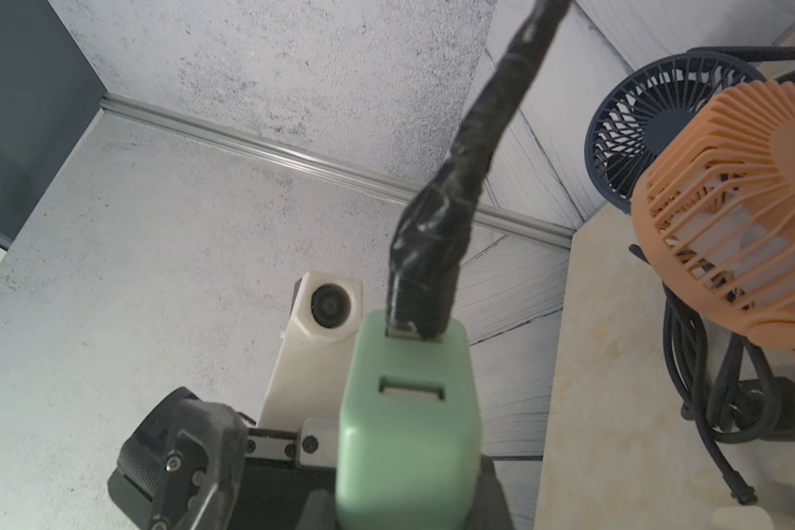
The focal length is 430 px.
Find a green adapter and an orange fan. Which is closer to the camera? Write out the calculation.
Green adapter: at (428, 460), depth ≈ 7.3 cm
Orange fan: at (793, 242), depth ≈ 19.4 cm
Comparison: 7.3 < 19.4
Closer: green adapter
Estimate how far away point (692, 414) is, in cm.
33.2
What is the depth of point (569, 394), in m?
0.57
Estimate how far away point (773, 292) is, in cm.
20.5
